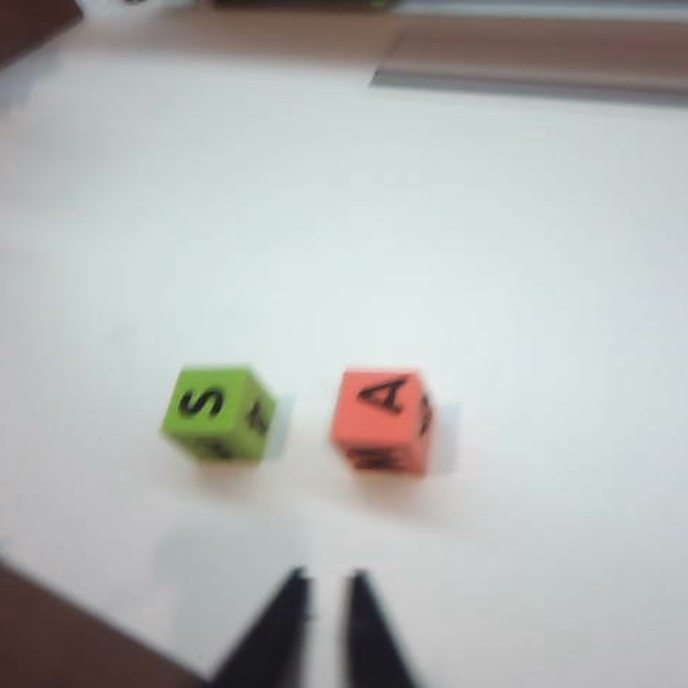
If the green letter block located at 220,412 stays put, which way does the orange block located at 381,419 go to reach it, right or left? left
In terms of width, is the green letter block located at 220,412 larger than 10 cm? no
